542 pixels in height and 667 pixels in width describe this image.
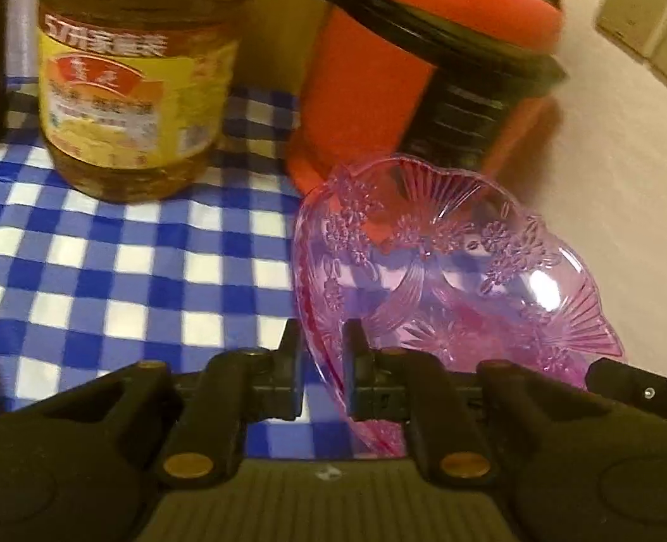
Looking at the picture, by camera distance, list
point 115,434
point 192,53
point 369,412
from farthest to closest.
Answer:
point 192,53 → point 369,412 → point 115,434

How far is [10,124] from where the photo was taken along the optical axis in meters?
0.382

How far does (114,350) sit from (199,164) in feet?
0.599

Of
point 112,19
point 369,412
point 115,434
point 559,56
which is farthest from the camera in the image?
point 559,56

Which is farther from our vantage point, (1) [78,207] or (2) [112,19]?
(1) [78,207]

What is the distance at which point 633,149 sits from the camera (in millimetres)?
368

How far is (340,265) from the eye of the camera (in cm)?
20.7

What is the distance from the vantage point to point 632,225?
1.231ft

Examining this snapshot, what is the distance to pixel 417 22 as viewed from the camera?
29.7 cm

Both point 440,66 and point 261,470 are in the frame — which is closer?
point 261,470

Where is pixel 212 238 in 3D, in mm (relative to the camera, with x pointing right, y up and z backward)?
(-100, 26, -380)

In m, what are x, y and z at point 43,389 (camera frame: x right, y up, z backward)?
(-0.181, -0.080, -0.251)

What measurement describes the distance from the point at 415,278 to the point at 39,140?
38.5 cm

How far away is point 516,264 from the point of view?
24.0cm

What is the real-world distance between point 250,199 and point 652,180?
37.5cm

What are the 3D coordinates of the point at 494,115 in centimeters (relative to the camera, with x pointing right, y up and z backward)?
(12.2, 11.4, -32.6)

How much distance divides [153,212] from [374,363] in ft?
1.052

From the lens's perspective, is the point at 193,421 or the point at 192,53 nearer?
the point at 193,421

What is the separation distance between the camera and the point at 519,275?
23.9cm

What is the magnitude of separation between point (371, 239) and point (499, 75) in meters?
0.179

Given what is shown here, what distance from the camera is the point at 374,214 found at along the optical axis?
0.730 feet

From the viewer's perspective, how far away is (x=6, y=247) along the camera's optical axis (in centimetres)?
30.1

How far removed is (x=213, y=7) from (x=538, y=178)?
386mm
